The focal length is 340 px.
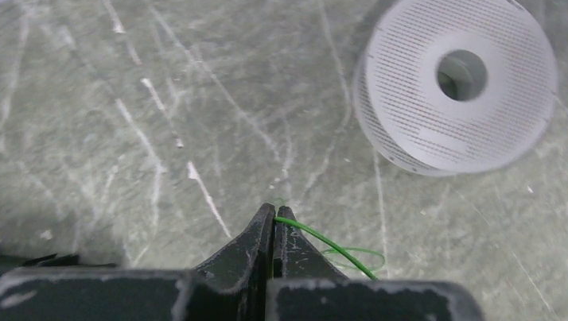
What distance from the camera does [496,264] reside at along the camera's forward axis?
391 millimetres

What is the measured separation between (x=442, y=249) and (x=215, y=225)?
0.872 feet

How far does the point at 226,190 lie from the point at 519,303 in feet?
1.21

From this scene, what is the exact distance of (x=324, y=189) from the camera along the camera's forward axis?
39.8 cm

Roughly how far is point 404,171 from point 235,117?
0.21 metres

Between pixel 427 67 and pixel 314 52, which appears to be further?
pixel 314 52

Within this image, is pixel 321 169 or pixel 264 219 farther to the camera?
pixel 321 169

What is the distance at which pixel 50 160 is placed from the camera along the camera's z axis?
39.7cm

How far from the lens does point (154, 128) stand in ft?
1.32

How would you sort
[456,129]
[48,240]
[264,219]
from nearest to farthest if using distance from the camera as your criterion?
[264,219] → [456,129] → [48,240]

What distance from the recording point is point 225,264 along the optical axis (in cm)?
8.3

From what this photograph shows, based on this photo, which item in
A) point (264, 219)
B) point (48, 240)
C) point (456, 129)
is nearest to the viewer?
point (264, 219)

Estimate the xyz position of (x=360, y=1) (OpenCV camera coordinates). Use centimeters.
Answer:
(9.4, -19.5, 42.2)

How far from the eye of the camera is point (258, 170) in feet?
1.31

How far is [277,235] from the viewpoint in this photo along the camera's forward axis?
0.11 metres

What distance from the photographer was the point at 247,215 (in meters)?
0.39

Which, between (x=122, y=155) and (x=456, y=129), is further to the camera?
(x=122, y=155)

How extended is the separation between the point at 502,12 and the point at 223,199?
1.180 feet

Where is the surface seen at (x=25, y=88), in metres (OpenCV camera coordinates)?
(-0.301, -0.084, 0.405)

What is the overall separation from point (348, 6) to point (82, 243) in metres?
0.42

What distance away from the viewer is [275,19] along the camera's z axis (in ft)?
1.37

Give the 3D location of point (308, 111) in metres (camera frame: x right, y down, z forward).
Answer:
(0.029, -0.057, 0.407)

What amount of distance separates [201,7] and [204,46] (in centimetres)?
4.9
